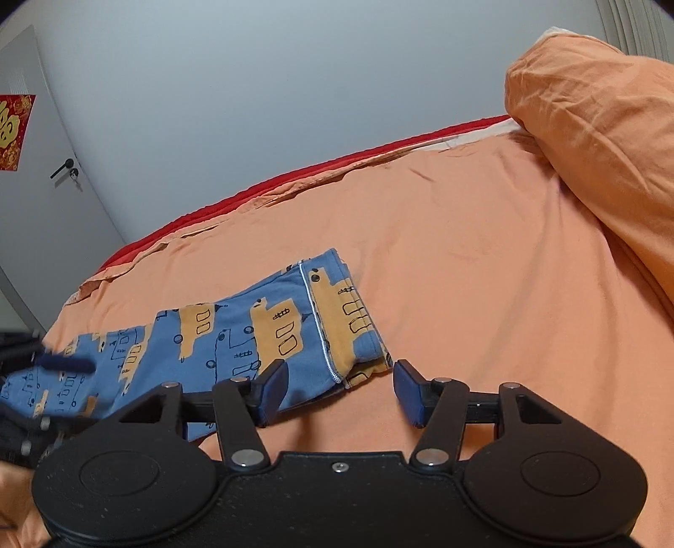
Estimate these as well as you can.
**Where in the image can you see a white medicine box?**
no white medicine box visible

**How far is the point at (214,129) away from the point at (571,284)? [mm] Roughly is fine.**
1504 mm

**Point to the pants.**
(253,333)

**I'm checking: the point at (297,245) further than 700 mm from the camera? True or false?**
false

